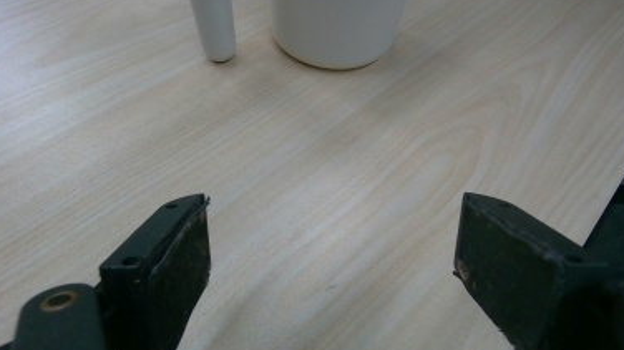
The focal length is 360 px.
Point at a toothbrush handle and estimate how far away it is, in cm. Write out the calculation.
Location: (213, 25)
Opposite edges: (197, 26), (232, 22)
Size in the image = √((232 - 197)² + (26 - 22)²) = 35 px
Physical size ≈ 1.7 cm
Depth = focal length · physical size / size in the image = 360 · 1.7 / 35 = 17.5 cm
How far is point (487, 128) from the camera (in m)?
0.176
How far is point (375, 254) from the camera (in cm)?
13.5
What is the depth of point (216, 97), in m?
0.177
